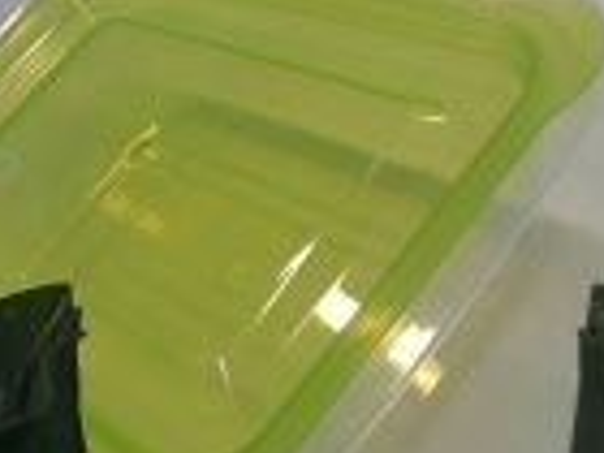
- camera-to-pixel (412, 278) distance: 6 inches.
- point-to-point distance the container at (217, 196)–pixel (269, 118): 1 inch.
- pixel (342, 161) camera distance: 9 inches.
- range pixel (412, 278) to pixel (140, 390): 3 inches.
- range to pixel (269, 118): 10 inches.
